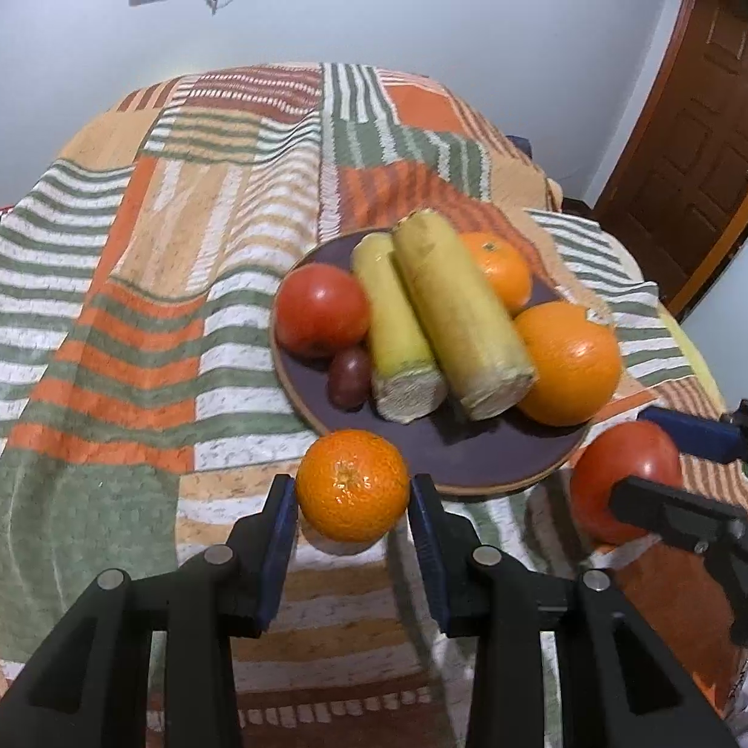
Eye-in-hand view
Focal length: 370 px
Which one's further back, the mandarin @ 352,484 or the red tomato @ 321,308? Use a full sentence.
Of the mandarin @ 352,484 and the red tomato @ 321,308, the camera is farther from the red tomato.
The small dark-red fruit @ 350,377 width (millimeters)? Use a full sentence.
A gripper closing on the small dark-red fruit @ 350,377 needs an opening of about 20 mm.
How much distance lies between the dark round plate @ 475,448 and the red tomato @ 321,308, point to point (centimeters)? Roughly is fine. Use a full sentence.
The distance separating the dark round plate @ 475,448 and the red tomato @ 321,308 is roughly 10 cm.
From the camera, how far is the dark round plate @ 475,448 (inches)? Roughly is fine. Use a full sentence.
The range from the camera to the dark round plate @ 475,448 is 7 in.
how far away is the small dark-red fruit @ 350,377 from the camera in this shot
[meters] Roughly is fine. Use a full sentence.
From the viewpoint of this photo, the small dark-red fruit @ 350,377 is 0.16 m away.
